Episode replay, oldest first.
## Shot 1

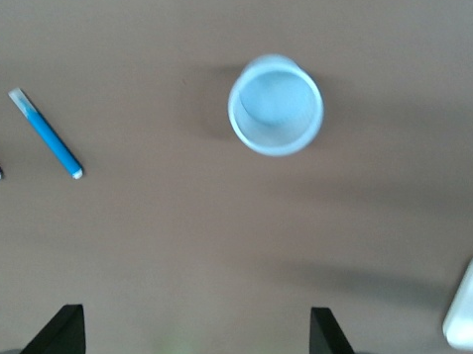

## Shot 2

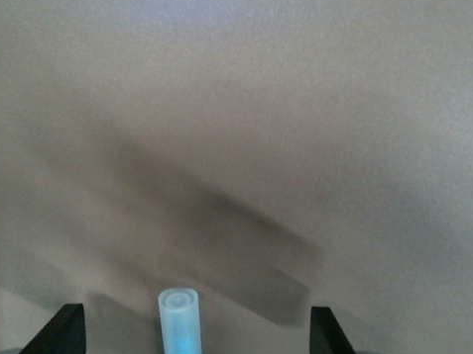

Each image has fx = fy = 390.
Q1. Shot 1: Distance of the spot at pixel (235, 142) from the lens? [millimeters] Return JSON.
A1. {"estimate_mm": 490}

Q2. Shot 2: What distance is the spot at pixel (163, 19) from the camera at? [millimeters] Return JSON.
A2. {"estimate_mm": 120}

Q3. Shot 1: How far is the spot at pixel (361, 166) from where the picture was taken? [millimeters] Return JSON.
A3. {"estimate_mm": 495}

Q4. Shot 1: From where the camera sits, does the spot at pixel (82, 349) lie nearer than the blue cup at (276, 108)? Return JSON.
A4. {"estimate": true}

